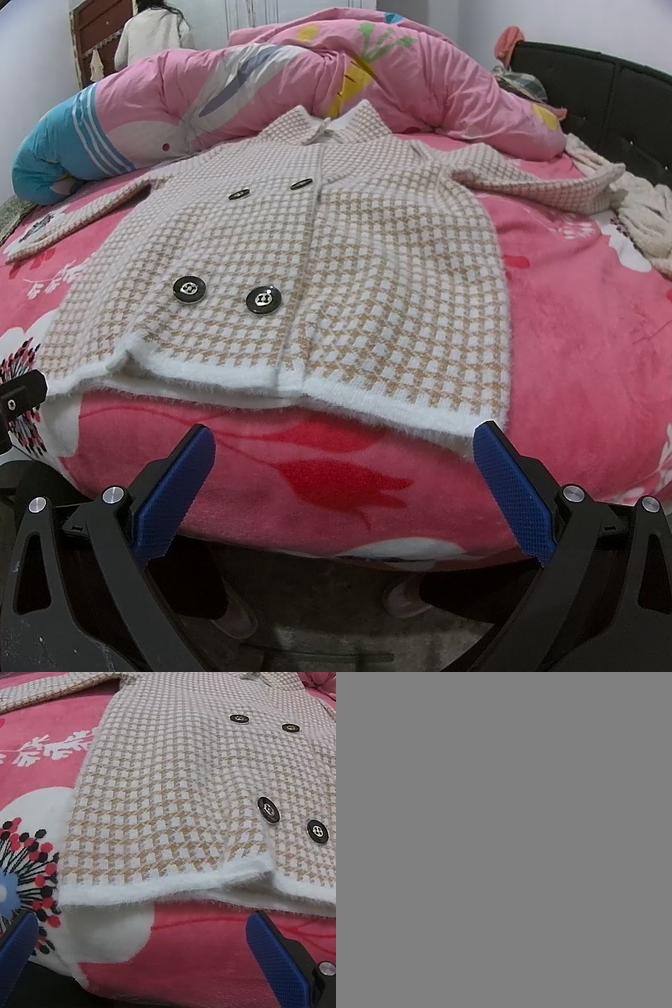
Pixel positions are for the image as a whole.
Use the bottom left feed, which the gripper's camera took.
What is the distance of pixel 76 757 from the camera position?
0.919 feet

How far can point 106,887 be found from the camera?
187mm

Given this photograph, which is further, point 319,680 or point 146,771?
point 319,680

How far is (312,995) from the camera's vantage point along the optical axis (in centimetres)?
6.1

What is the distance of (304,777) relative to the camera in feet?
0.852

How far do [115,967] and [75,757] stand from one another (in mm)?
233

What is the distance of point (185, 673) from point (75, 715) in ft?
0.791

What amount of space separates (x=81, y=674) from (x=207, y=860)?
44.7cm

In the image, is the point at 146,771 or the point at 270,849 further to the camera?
the point at 146,771

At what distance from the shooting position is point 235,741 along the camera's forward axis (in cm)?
28.2

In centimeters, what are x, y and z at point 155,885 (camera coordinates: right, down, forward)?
(-0.9, 3.4, 18.9)

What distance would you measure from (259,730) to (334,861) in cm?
18.7

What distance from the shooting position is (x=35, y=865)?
19.9 cm

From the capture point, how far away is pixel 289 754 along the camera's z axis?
27.5cm

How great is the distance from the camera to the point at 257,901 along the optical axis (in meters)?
0.192

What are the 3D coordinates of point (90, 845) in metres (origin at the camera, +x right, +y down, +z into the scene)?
(-0.062, 0.004, 0.200)

